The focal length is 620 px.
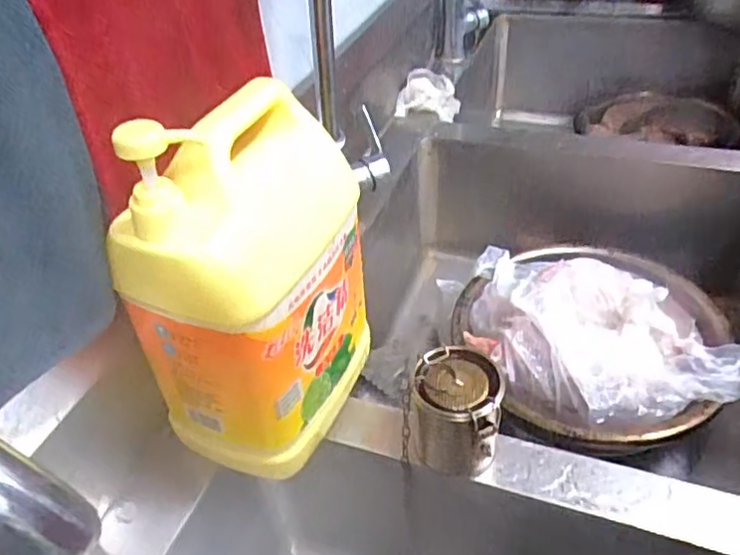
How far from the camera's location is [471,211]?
1.109m

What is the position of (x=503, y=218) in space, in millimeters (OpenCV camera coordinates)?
(242, -107, 1119)

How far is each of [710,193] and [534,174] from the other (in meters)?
0.287

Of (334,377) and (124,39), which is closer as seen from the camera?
(124,39)

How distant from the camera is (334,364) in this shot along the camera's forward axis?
531 mm

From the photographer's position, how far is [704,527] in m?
0.475

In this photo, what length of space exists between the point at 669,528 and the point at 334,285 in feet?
1.050

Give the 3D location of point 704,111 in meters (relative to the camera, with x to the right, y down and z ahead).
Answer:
(0.754, -0.373, 1.396)

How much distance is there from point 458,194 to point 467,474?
0.641m

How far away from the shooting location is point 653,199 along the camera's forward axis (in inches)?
43.56

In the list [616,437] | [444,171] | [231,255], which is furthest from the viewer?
[444,171]

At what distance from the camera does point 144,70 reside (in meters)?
0.447

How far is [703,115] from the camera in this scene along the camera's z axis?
1.393 m

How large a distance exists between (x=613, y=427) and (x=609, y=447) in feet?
0.078

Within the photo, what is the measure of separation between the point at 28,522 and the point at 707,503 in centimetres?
49.7

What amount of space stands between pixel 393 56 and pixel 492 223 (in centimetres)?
34.0

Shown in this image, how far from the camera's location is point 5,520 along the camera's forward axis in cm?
16.5

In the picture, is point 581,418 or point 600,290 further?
point 600,290

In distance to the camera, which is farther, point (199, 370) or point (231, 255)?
point (199, 370)

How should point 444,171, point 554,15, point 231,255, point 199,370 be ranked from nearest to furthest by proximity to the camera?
1. point 231,255
2. point 199,370
3. point 444,171
4. point 554,15

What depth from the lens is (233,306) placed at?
1.305 feet

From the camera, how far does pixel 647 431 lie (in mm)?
700

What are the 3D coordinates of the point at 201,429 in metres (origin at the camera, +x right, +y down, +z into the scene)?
(-0.138, 0.124, 0.506)
